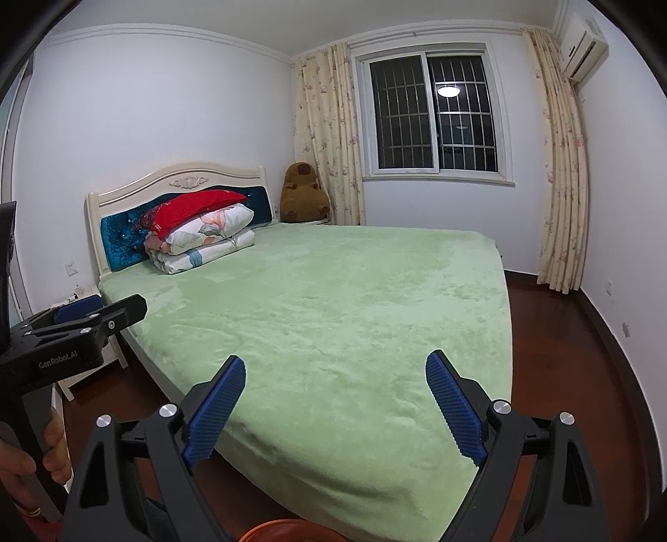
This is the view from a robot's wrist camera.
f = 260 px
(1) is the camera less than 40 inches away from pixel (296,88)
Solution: no
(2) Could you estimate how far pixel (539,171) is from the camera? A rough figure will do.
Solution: 60 inches
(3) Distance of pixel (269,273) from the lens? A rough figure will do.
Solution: 41 inches
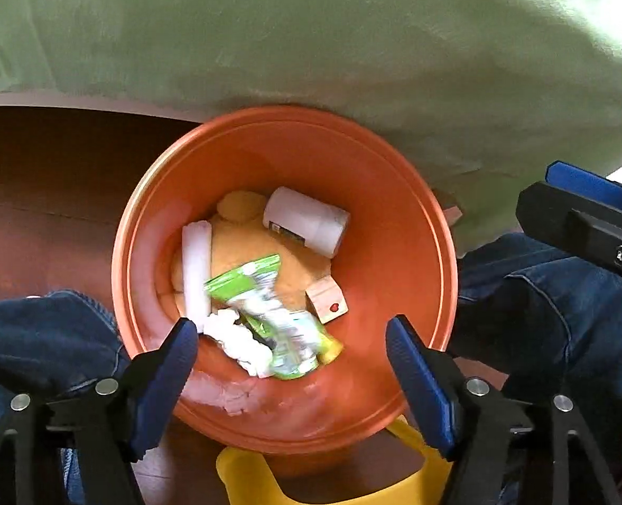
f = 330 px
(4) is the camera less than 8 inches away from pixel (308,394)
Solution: no
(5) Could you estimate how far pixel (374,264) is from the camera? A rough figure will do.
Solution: 13 inches
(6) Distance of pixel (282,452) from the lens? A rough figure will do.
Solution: 7 inches
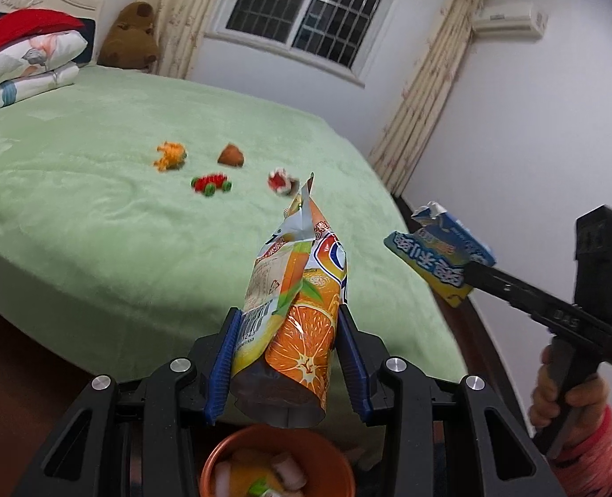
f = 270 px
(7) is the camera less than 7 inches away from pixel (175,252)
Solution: no
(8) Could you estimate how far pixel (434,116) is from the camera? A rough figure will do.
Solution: 83 inches
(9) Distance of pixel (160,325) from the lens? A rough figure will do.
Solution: 10 inches
